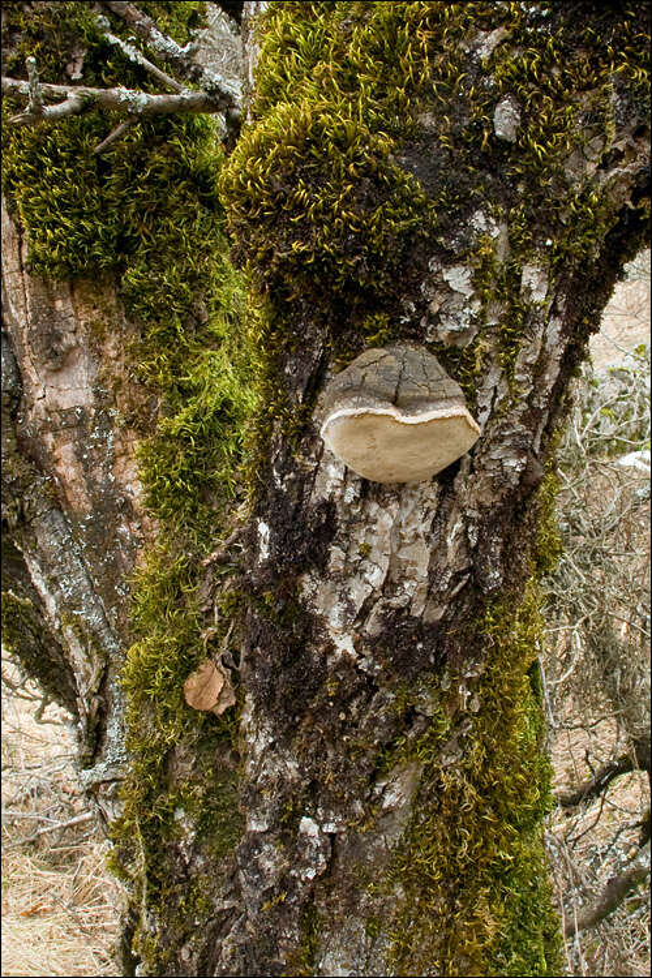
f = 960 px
**Tell me how far into the scene the fungus cap sits, measured from the camera.**
Close to 695 mm.

**Depth-wise, how much farther is pixel (69, 245) than pixel (553, 230)?**
Close to 187 mm.

**Tell me how far it is between the fungus cap located at (397, 416) and pixel (69, 245).**
roughly 430 mm

**How much further from the lens than pixel (284, 158) is pixel (90, 438)?**
235 mm more distance.

**What's the as-the-crow-flies distance from pixel (284, 158) to pixel (90, 438)?**
roughly 374 mm

